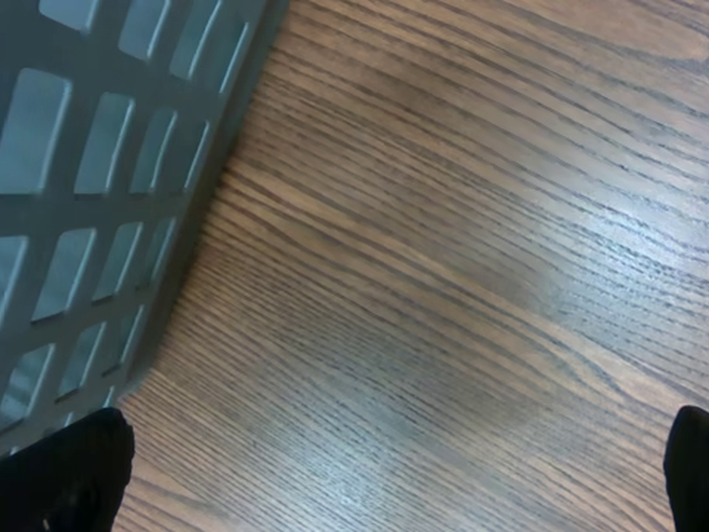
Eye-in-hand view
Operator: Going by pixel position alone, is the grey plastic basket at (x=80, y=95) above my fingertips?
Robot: Yes.
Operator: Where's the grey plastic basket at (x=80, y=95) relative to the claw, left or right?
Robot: Looks like left.
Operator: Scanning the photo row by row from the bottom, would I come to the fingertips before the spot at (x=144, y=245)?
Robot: Yes.
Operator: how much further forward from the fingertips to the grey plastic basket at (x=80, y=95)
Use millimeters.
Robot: 44 millimeters along the approach axis.
